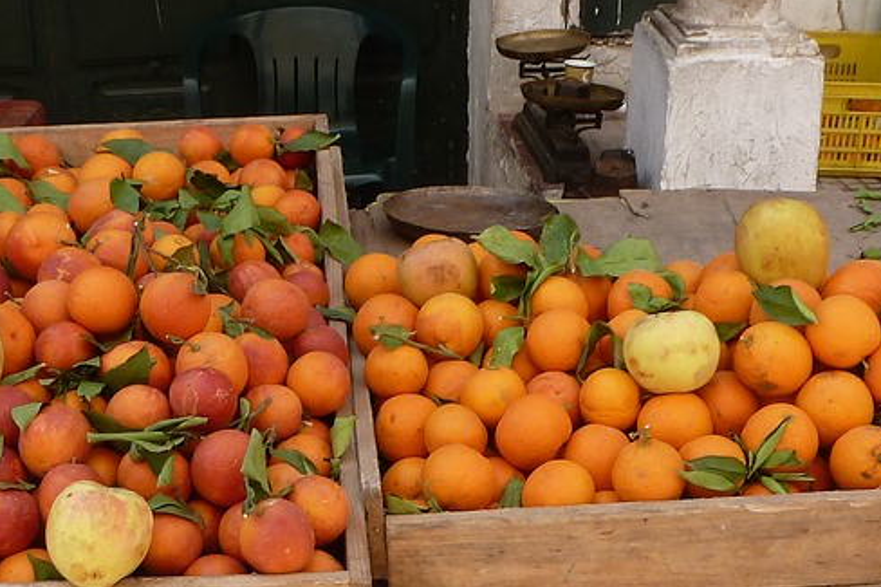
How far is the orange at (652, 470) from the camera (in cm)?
227.5
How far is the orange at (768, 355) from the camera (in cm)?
241.2
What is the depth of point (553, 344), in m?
2.545
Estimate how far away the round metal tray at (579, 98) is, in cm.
542.2
